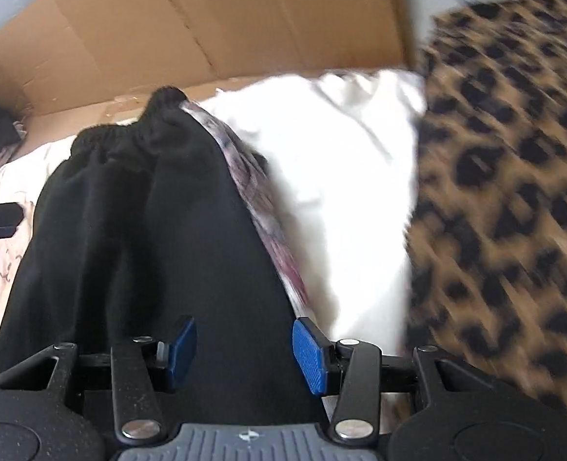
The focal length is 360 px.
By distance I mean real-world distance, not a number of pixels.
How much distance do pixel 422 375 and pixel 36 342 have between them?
0.285m

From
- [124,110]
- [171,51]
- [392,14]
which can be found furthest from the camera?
[124,110]

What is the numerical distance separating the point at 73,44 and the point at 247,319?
0.502 metres

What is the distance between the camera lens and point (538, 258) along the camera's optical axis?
110 mm

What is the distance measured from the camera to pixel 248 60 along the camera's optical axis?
0.378 m

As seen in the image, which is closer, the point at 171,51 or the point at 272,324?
the point at 272,324

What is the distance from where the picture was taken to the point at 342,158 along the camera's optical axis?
25.0cm

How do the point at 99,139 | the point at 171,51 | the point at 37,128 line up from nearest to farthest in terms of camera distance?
1. the point at 99,139
2. the point at 171,51
3. the point at 37,128

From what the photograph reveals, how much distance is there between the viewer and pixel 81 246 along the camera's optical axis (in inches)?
10.49

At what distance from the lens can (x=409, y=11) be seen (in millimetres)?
270

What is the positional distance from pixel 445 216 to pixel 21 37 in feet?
2.250

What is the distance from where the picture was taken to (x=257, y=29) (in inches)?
13.20

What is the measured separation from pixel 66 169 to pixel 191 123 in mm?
149

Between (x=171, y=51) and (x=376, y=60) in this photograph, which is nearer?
(x=376, y=60)

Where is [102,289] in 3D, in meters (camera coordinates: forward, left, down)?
(0.237, 0.130, 0.043)

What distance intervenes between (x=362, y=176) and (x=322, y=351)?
16.0 cm

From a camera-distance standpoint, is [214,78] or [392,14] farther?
[214,78]

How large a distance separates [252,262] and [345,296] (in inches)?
2.28

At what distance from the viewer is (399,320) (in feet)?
0.564

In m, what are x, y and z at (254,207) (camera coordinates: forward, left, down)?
(0.229, 0.018, -0.014)

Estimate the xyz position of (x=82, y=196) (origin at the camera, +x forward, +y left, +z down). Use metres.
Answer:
(0.294, 0.182, -0.032)

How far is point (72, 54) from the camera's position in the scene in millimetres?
452

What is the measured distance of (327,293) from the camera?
0.203 metres
